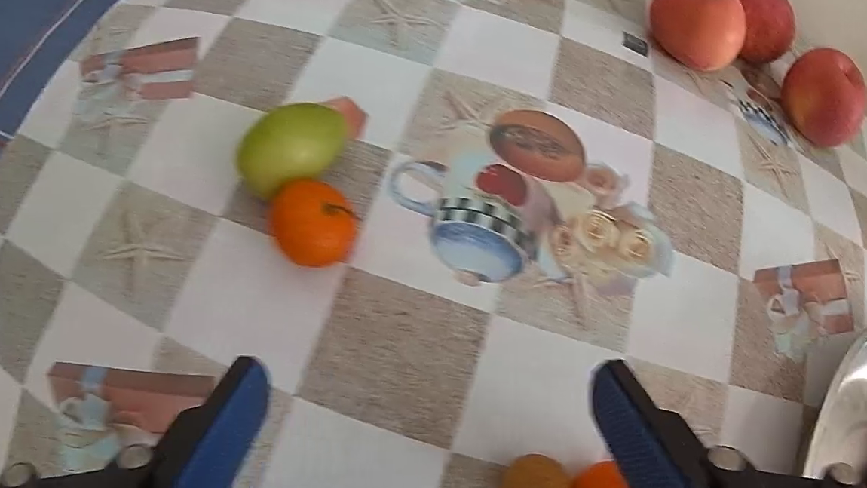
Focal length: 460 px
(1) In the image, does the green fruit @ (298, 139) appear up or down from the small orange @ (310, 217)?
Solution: Up
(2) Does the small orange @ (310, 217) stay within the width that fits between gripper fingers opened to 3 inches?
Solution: Yes
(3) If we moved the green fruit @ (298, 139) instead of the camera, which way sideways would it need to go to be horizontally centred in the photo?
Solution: Right
